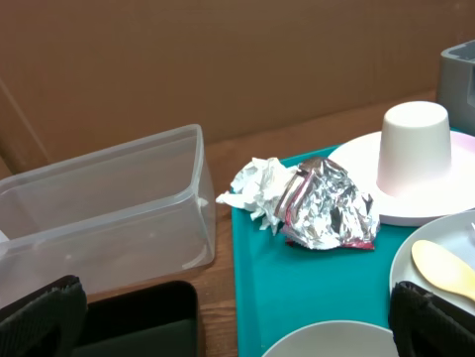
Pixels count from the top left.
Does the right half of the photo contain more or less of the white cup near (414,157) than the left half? More
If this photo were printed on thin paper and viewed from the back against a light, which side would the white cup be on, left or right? Left
